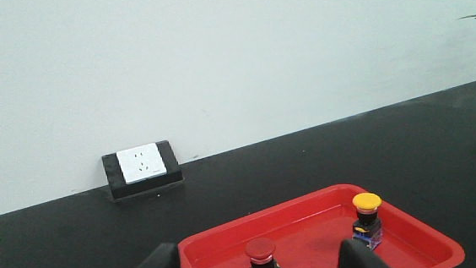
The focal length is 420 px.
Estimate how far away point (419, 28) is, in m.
1.159
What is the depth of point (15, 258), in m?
0.705
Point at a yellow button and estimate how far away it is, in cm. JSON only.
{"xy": [366, 200], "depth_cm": 58.5}
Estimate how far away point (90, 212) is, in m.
0.820
